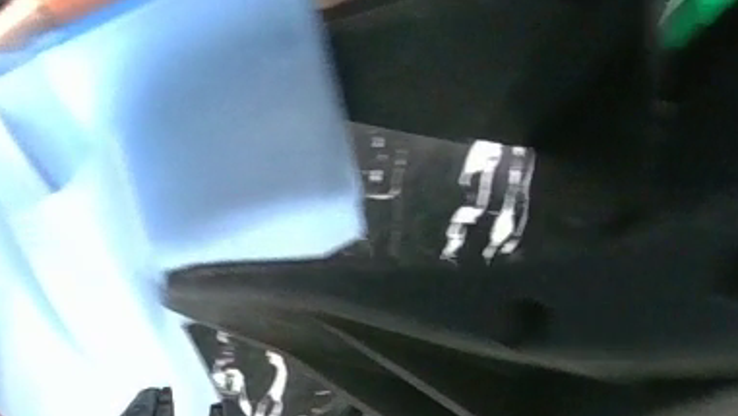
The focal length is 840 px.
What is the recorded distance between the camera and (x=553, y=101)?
20.4cm

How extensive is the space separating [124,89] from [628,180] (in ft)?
0.33

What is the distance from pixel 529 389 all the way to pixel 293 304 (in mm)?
48

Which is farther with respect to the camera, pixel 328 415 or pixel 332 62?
pixel 328 415

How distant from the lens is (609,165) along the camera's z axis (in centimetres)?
18.3

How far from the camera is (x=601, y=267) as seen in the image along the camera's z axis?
0.423 feet

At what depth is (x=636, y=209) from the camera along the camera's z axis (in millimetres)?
168

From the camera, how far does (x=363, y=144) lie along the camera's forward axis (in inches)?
11.09

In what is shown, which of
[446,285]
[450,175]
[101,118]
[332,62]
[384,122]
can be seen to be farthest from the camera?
[450,175]

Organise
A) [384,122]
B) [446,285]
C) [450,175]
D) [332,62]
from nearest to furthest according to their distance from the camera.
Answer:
1. [446,285]
2. [332,62]
3. [384,122]
4. [450,175]

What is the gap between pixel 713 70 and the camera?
0.16 metres

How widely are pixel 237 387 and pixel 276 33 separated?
149mm

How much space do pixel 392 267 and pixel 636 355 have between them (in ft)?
0.15

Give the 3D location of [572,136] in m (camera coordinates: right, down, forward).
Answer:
(0.044, -0.015, 0.203)

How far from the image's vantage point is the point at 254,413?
0.993ft

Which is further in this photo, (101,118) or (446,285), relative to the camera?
(101,118)

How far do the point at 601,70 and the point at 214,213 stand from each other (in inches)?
3.52

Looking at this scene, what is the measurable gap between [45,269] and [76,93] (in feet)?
0.12

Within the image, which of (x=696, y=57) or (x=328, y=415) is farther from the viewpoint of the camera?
(x=328, y=415)

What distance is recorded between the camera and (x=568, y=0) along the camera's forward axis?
0.579 ft

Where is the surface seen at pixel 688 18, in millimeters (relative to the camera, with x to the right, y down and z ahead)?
(57, -34, 174)

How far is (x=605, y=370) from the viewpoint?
127 millimetres

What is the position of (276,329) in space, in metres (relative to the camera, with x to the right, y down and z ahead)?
(-0.019, 0.025, 0.171)
